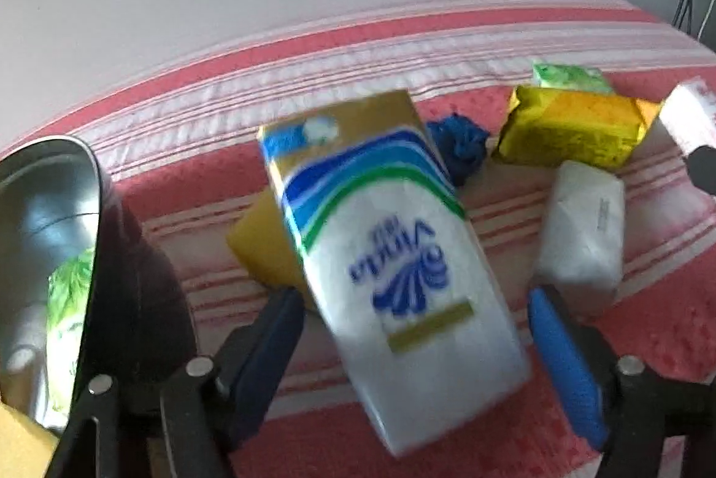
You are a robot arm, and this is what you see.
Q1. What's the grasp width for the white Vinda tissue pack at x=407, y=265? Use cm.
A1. My estimate is 4.8 cm.

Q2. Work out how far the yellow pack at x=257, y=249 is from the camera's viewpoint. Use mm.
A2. I'd estimate 124 mm.

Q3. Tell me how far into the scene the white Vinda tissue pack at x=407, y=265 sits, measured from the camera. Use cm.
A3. It's 9.7 cm away.

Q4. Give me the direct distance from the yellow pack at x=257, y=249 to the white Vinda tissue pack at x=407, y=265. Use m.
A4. roughly 0.060 m

